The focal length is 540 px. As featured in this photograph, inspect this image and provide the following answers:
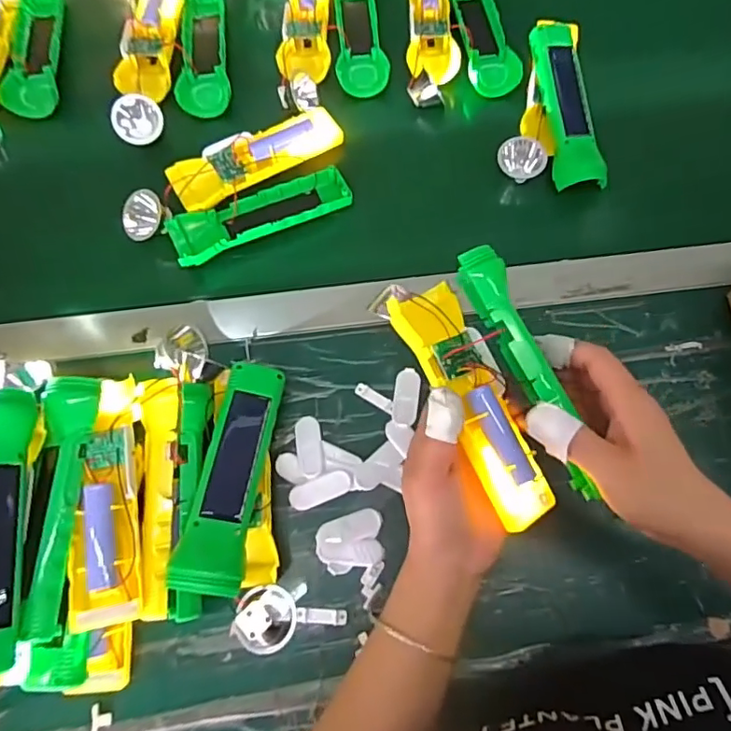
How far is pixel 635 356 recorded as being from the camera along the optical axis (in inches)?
17.64

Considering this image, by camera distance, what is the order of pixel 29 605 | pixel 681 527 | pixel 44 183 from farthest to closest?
pixel 44 183
pixel 29 605
pixel 681 527

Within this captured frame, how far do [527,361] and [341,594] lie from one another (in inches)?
8.76

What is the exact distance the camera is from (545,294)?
18.48 inches

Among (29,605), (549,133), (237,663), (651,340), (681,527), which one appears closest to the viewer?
(681,527)

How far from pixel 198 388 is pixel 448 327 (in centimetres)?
19.8

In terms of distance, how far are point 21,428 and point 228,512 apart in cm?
14.0

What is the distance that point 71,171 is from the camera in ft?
2.12

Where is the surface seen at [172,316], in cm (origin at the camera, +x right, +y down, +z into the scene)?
(-16.6, -4.3, 48.3)

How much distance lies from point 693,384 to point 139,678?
47.7 cm

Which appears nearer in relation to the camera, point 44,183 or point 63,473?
point 63,473

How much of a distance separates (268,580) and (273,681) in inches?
2.85

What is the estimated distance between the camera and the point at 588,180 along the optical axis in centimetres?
50.1

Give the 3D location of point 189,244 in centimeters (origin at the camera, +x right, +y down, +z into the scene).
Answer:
(-15.7, -11.0, 50.2)

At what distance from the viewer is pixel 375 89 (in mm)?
542

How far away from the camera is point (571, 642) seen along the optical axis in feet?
1.33

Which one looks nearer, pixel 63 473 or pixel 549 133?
pixel 63 473

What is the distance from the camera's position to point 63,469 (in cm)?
36.9

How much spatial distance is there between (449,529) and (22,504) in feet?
0.86

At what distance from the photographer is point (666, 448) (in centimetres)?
28.2

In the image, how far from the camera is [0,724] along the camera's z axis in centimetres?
38.6

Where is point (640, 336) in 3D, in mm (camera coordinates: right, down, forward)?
(238, -25, 452)

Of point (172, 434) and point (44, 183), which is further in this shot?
point (44, 183)
